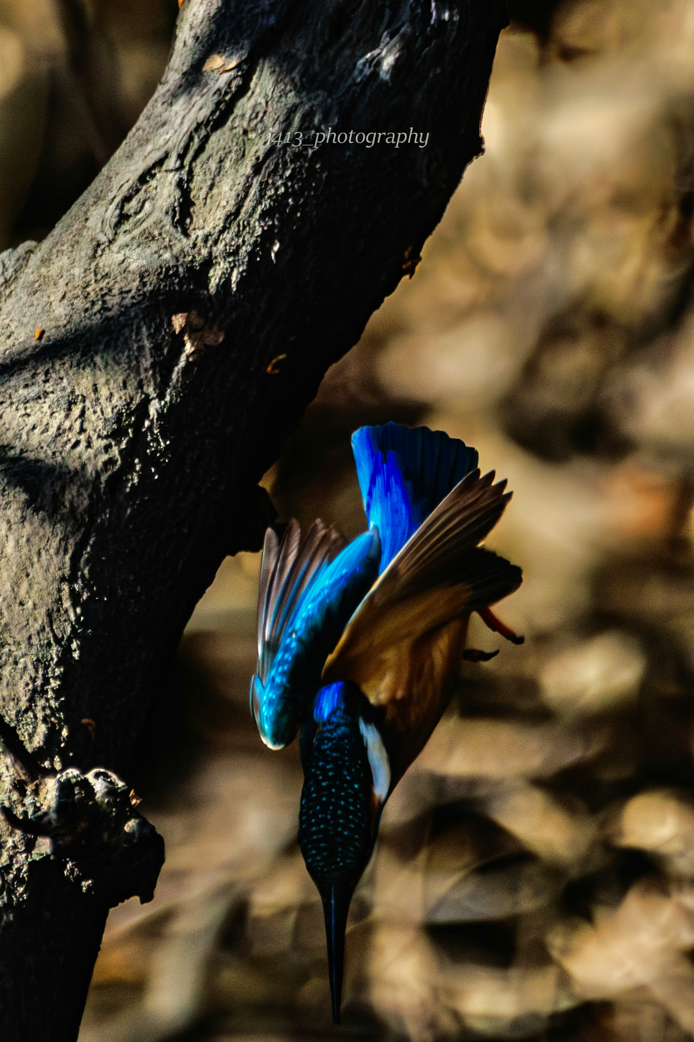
Along the viewing direction, how far away is the kingfisher bird (cm)? Leave out the unit.
28.8
Along the viewing direction, how far away is pixel (119, 521) (cm)? Leave out the unit.
29.1
Along the viewing direction, how far away is pixel (40, 680) (cm)? Leave out the unit.
27.5
